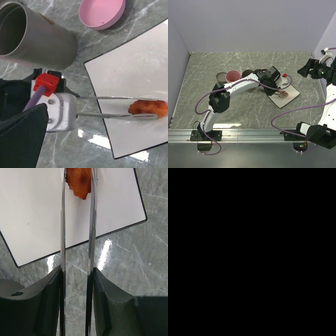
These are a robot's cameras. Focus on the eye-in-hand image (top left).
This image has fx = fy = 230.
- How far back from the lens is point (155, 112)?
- 39.9 centimetres
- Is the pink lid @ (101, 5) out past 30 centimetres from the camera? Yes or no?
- yes
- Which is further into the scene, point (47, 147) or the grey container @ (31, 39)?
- point (47, 147)
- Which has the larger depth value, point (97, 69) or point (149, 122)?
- point (97, 69)
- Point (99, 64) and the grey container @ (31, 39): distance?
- 14.5 centimetres
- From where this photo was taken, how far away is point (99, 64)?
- 48.3 centimetres
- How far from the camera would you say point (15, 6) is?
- 45.2 centimetres
